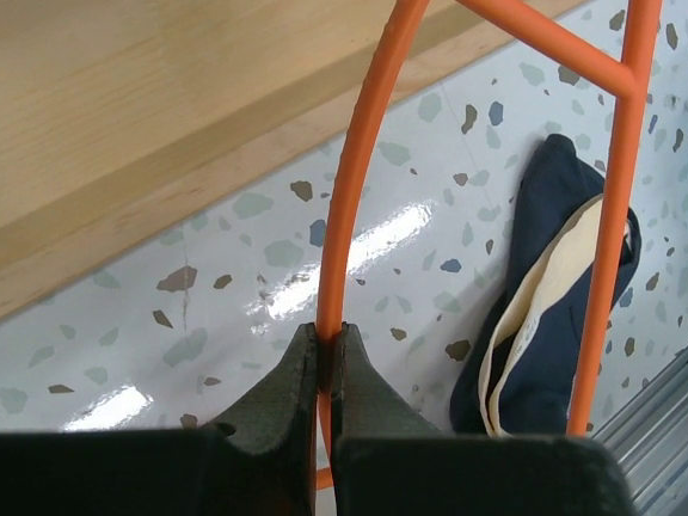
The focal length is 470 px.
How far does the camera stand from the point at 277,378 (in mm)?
99

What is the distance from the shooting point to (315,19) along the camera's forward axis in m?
0.251

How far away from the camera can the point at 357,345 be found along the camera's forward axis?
12.1 cm

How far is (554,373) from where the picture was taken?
0.345 meters

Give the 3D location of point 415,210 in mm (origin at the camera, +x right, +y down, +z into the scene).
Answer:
(45, -30, 291)

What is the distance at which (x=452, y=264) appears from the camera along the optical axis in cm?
30.6

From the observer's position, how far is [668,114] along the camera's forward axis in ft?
1.189

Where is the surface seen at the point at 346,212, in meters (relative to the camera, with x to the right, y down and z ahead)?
(0.001, -0.011, 0.113)

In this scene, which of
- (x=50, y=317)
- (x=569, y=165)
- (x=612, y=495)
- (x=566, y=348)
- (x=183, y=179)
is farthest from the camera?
(x=566, y=348)

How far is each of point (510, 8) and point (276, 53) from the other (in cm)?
17.0

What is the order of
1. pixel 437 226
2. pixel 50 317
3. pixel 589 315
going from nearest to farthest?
pixel 589 315, pixel 50 317, pixel 437 226

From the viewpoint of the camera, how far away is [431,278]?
0.301m

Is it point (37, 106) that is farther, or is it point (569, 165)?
point (569, 165)

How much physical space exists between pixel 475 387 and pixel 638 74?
25.2 cm

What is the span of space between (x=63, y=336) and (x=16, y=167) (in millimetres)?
82

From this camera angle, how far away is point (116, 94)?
8.74 inches

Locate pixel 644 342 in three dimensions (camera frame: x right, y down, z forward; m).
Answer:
(0.254, 0.071, 0.382)

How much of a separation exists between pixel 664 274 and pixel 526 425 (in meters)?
0.183

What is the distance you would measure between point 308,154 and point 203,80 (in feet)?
0.217

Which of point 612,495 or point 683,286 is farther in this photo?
point 683,286

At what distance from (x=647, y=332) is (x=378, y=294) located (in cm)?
25.7

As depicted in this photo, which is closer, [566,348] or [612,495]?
[612,495]

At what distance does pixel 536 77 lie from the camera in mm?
313
